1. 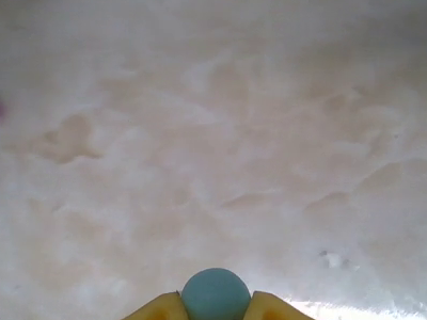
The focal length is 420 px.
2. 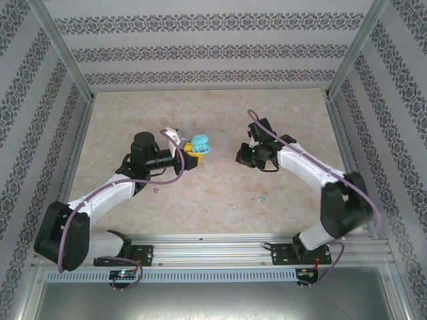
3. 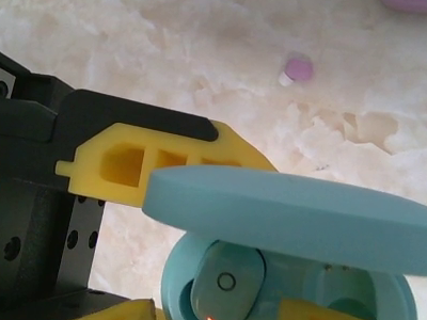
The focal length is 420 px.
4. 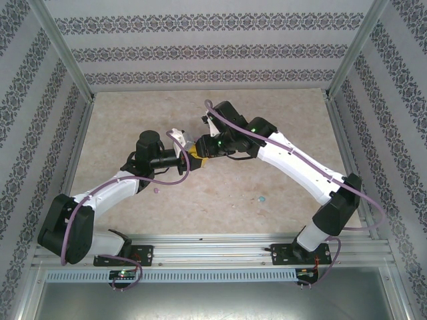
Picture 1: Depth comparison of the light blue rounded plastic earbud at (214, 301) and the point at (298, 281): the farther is the point at (298, 281).
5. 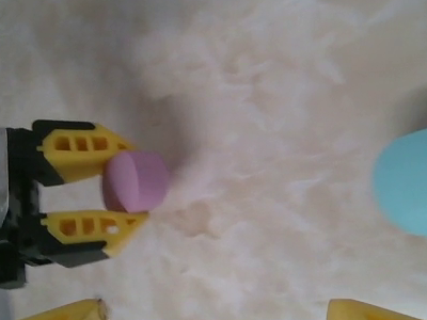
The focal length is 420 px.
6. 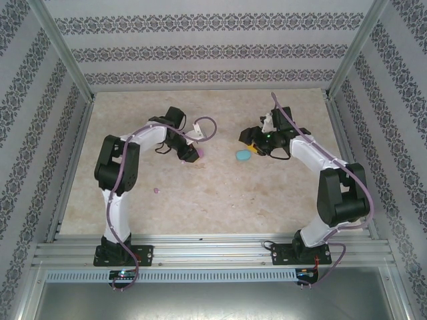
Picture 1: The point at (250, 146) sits 19 centimetres from the camera.
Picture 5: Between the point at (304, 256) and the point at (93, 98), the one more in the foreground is the point at (304, 256).
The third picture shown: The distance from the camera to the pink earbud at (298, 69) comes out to 32 centimetres.
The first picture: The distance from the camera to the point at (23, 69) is 25 centimetres.
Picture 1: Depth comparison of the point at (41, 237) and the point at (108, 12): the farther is the point at (41, 237).
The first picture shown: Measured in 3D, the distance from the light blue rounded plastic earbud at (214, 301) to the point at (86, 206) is 18 centimetres.
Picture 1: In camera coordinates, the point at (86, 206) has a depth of 25 centimetres.
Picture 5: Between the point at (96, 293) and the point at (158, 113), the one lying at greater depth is the point at (96, 293).
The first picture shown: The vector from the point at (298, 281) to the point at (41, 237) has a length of 17 centimetres.
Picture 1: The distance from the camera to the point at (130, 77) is 22 centimetres.
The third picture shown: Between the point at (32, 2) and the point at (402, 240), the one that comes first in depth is the point at (402, 240).
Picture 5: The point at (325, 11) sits 20 centimetres from the camera.
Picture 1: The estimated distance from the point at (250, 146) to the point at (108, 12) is 10 centimetres.
